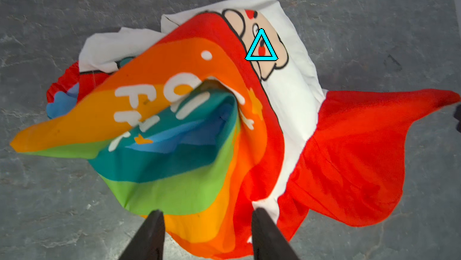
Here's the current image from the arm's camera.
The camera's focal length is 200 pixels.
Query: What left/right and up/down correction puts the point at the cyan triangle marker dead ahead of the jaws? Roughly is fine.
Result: Right 59 mm, up 50 mm.
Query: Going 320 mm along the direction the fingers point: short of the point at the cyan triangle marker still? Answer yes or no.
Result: No.
